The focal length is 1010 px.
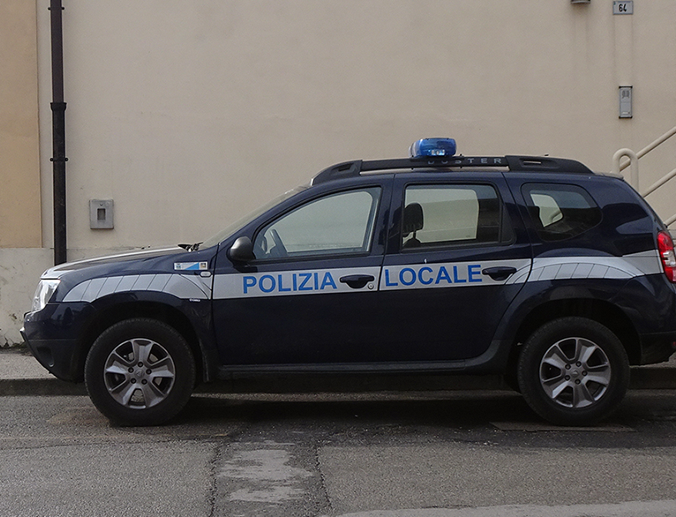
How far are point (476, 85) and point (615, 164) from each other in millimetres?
1948

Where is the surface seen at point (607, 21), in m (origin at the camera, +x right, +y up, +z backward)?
(3.07, 2.71, -11.49)

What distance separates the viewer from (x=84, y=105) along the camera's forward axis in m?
11.3

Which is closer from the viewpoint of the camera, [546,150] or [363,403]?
[363,403]

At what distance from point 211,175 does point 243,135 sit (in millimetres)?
568

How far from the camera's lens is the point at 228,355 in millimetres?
6984

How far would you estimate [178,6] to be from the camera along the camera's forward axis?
11.3m

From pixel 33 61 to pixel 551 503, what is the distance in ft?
27.2

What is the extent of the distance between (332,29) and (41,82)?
10.7ft

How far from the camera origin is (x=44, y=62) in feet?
36.8

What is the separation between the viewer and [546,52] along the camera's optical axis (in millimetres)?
11484

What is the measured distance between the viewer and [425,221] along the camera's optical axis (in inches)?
279

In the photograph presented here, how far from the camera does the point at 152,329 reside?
22.8ft

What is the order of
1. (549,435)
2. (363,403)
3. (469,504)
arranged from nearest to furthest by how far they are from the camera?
(469,504)
(549,435)
(363,403)

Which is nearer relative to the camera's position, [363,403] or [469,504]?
[469,504]

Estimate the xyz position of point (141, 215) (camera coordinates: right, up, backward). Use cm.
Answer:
(-220, 48, -1136)

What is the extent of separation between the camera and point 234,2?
11.4 metres

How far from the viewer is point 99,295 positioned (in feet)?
22.8

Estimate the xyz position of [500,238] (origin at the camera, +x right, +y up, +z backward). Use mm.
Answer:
(1130, 142, -7025)

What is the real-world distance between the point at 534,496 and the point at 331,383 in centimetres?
333

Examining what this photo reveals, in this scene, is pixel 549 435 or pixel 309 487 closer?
pixel 309 487

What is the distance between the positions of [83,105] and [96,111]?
160mm

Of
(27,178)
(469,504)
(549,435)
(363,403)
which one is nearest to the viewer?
(469,504)
